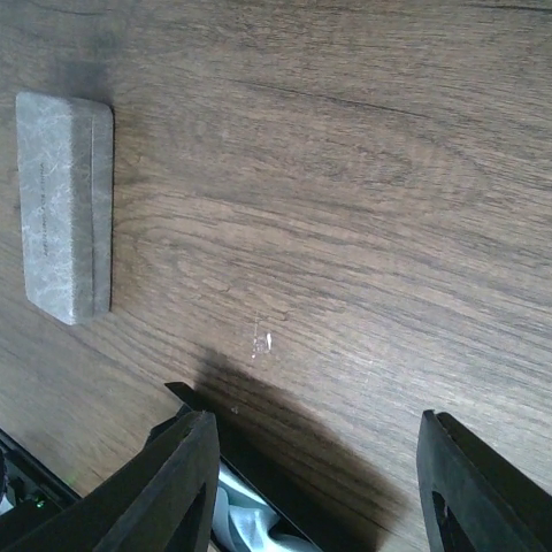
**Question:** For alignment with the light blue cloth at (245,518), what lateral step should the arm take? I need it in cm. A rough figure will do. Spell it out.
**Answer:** left five centimetres

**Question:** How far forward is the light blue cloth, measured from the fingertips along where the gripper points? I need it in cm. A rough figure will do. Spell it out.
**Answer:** thirteen centimetres

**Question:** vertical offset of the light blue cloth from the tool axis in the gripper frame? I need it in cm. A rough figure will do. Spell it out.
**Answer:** down twenty centimetres

